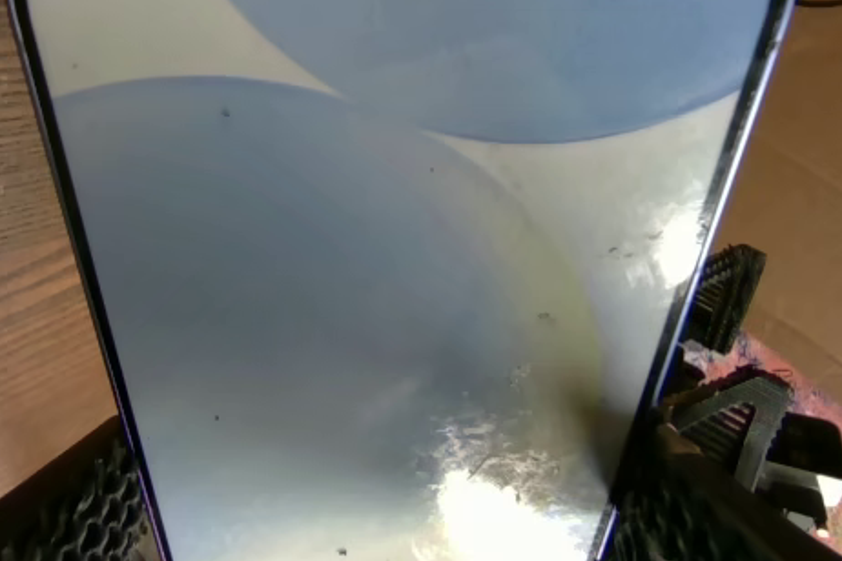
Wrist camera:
fingertip-to-phone near [396, 113] distance (centimeters): 5.7
